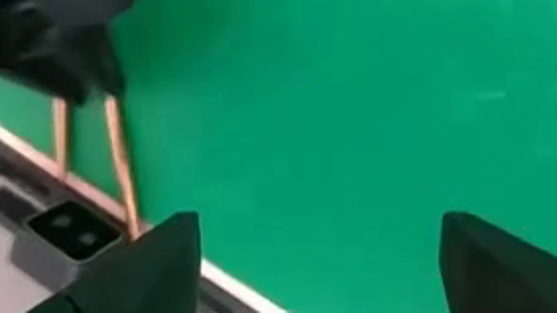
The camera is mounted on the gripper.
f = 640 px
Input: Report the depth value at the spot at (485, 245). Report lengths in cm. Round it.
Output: 9
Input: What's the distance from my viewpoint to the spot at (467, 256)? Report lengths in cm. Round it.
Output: 10
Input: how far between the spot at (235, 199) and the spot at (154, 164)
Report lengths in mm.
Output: 51
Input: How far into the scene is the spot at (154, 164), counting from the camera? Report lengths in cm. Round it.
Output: 36
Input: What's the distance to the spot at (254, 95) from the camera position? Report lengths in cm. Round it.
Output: 33
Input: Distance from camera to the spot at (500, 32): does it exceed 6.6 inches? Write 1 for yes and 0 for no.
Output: 1
